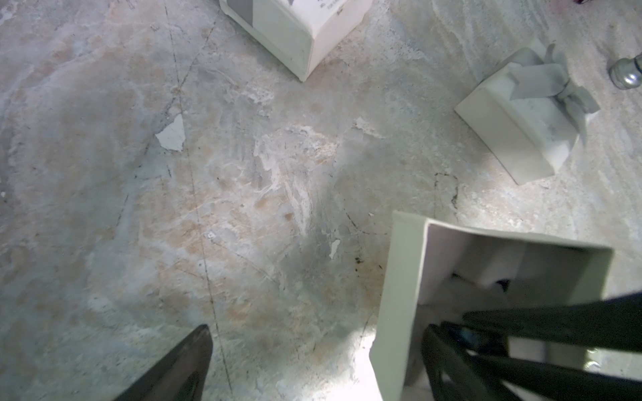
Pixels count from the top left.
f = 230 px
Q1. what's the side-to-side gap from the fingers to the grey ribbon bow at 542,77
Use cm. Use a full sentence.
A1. The side-to-side move that centers the gripper on the grey ribbon bow at 542,77 is 15.3 cm right.

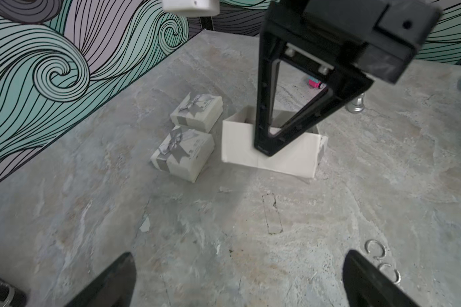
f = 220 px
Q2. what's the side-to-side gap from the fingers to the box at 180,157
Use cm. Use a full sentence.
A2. The side-to-side move that centers the gripper on the box at 180,157 is 9.2 cm left.

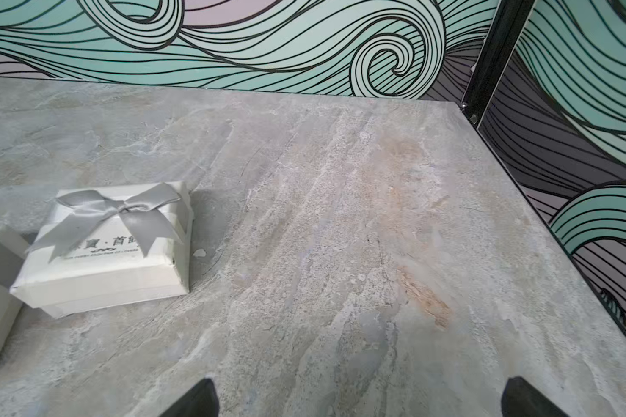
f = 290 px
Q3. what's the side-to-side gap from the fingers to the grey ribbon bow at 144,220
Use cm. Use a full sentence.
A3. The side-to-side move that centers the gripper on the grey ribbon bow at 144,220 is 13.0 cm left.

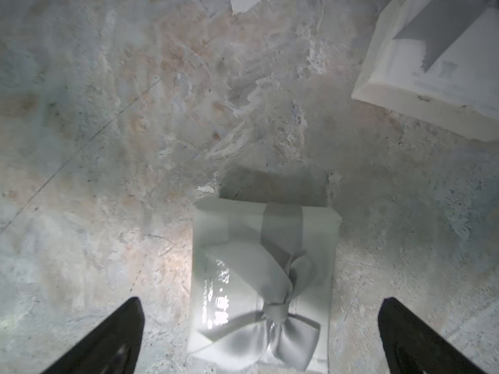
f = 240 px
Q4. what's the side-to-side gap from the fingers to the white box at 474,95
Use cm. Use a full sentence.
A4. The side-to-side move that centers the gripper on the white box at 474,95 is 9.6 cm right.

